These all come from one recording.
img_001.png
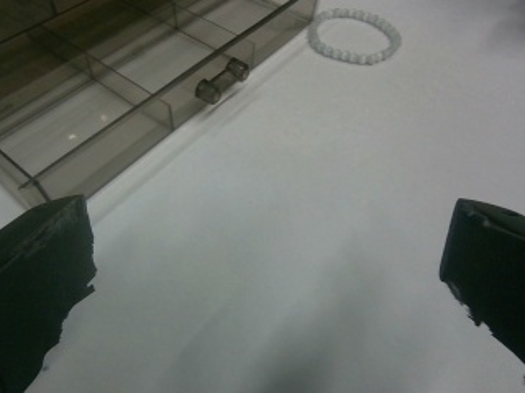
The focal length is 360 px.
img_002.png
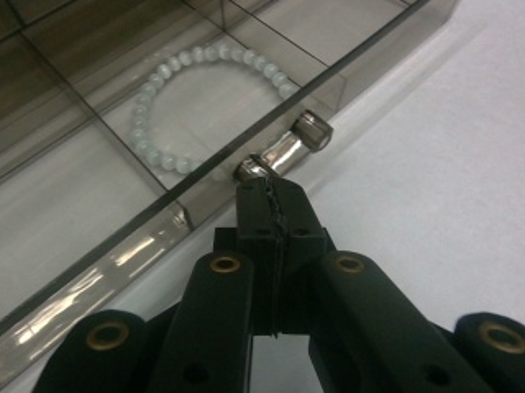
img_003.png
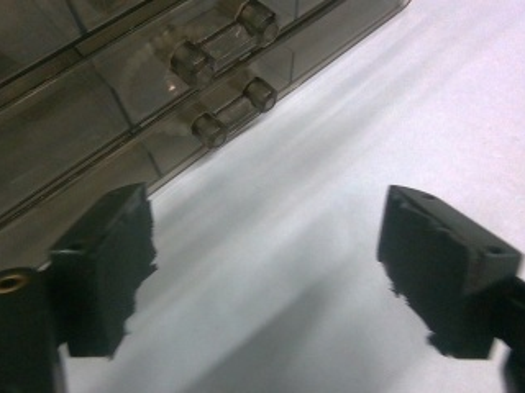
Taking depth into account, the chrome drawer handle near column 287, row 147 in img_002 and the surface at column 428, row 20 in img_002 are 89 mm apart.
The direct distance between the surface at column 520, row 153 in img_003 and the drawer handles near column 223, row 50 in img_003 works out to 125 mm.
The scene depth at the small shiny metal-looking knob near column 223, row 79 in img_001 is 195 mm.
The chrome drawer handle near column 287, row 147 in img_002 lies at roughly 116 mm from the camera.
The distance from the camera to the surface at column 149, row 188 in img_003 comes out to 141 mm.
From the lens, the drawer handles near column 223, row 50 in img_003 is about 107 mm away.
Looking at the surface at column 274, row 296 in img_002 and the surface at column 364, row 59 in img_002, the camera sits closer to the surface at column 274, row 296 in img_002.
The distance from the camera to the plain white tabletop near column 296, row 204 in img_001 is 172 mm.
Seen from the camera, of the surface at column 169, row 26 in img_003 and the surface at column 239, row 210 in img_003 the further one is the surface at column 239, row 210 in img_003.
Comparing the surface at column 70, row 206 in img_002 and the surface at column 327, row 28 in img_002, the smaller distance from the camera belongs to the surface at column 70, row 206 in img_002.
